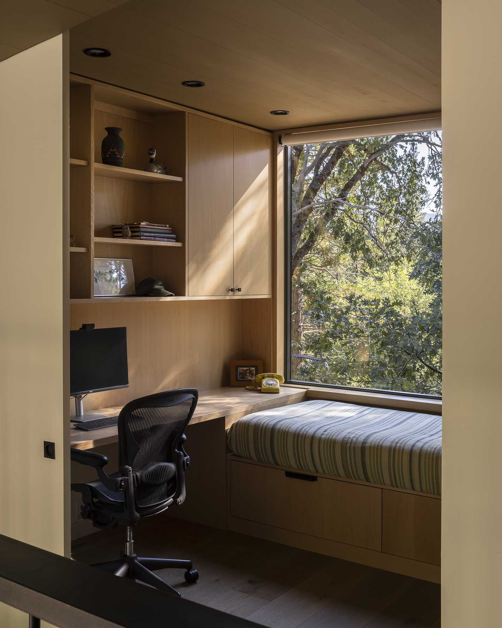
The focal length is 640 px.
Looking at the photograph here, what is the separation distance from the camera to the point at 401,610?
2.94 m

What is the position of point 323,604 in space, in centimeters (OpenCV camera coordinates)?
(34, 135, 298)

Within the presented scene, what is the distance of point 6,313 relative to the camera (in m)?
2.38

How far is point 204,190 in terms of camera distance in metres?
4.01

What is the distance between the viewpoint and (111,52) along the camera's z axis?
9.64ft

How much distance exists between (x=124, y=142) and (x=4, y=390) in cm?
197

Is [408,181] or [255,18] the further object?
[408,181]

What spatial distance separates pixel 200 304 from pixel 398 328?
53.4 inches

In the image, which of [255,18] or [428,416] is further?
[428,416]

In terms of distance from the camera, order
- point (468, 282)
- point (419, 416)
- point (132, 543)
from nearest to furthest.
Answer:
point (468, 282), point (132, 543), point (419, 416)

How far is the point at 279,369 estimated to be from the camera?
470 centimetres

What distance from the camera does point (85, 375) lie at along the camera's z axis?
3.44 metres

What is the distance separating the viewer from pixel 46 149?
219 cm

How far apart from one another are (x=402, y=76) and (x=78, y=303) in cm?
212

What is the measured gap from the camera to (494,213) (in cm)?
115

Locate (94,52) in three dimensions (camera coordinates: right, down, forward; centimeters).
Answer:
(-72, -119, 292)

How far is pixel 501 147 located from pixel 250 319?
12.1ft

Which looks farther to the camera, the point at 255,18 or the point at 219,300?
the point at 219,300

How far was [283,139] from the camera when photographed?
4555 mm

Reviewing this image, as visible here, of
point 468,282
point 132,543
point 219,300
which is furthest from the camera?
point 219,300

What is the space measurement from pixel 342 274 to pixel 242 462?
151cm

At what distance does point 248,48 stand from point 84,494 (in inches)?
84.3

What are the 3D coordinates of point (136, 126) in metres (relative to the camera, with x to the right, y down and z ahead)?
(-0.70, -1.14, 3.92)
